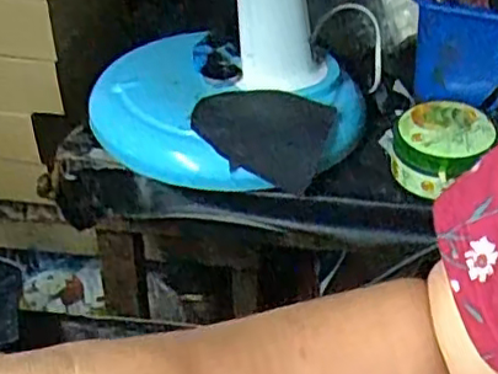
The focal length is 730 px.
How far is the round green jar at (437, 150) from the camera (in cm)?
72.4
